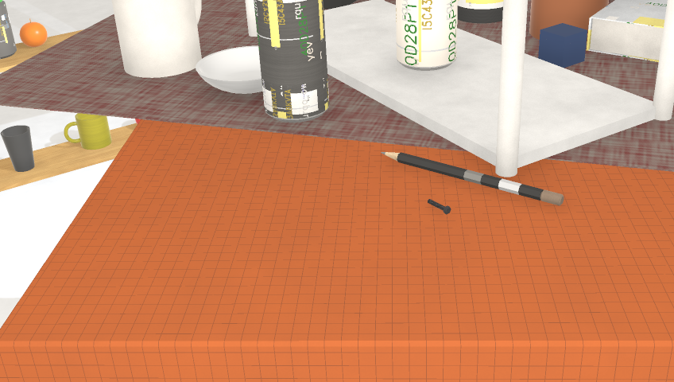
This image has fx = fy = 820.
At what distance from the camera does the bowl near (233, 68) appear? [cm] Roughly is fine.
75
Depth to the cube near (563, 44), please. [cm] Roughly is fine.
72
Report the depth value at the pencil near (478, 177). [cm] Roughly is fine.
55
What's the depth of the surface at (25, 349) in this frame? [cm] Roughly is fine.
43
